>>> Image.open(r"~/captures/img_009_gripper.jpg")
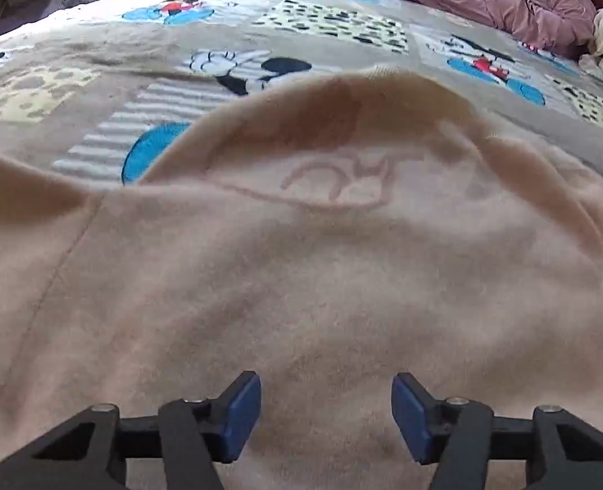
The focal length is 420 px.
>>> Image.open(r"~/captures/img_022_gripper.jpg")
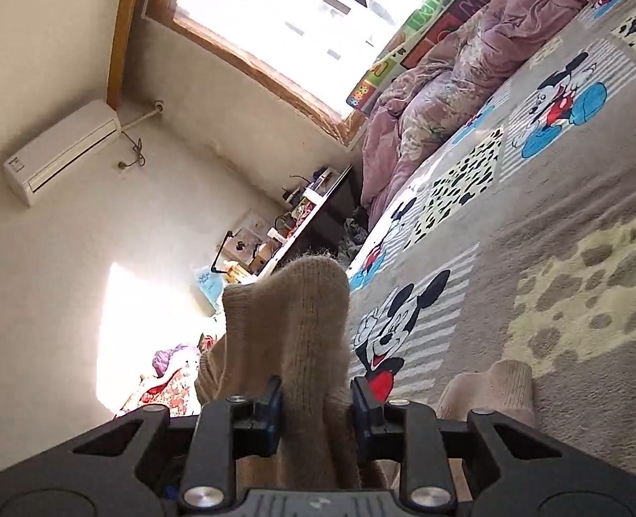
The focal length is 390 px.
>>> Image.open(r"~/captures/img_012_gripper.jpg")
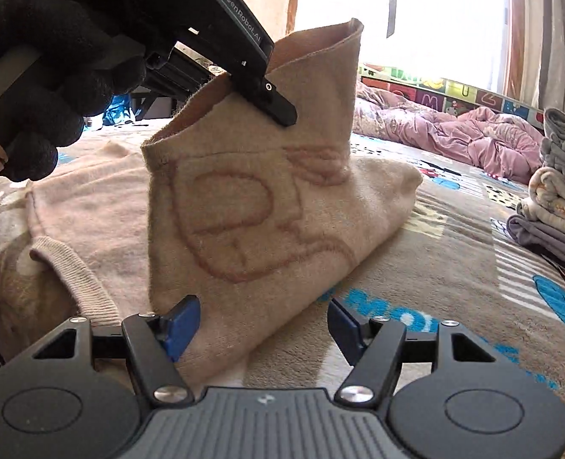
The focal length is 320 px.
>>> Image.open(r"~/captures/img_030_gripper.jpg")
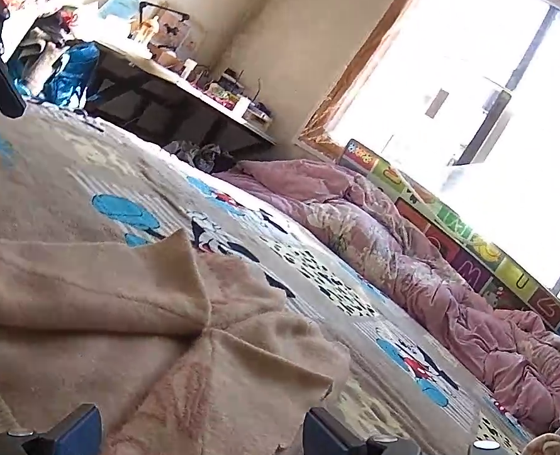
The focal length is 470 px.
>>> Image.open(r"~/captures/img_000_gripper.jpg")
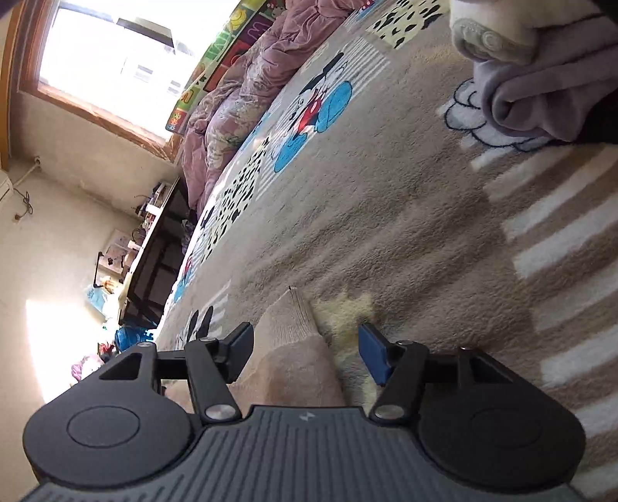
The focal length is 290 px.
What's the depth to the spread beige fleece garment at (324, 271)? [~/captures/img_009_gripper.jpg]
0.223 metres
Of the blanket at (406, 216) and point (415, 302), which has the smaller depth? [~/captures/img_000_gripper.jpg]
point (415, 302)
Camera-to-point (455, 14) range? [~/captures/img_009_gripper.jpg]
1.096 metres
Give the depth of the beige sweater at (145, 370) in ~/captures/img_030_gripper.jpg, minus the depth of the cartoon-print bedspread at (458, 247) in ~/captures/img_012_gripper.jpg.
-0.053 metres
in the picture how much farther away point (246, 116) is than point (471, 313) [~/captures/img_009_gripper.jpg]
0.078 metres
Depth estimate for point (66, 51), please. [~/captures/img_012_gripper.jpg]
0.092 metres
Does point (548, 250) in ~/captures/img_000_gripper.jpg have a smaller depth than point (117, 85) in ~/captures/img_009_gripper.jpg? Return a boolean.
true
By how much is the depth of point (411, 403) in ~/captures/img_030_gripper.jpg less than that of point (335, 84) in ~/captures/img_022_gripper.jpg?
1.154 metres
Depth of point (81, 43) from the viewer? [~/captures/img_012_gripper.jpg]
0.093 metres
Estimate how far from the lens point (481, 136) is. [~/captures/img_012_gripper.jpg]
1.244 metres
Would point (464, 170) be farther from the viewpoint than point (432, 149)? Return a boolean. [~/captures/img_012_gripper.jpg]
false
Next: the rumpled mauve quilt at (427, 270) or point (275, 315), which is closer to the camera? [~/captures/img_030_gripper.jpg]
point (275, 315)
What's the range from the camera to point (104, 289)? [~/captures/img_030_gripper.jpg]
0.307 metres
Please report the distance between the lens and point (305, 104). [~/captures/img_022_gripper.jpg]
1.903 metres
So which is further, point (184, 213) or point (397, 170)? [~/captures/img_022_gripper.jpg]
point (184, 213)
